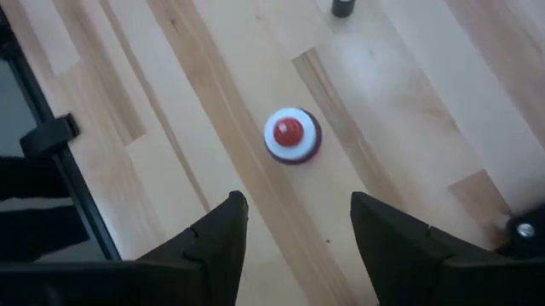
[INFO] depth reading for the red cap located at <290, 134>: 14 cm
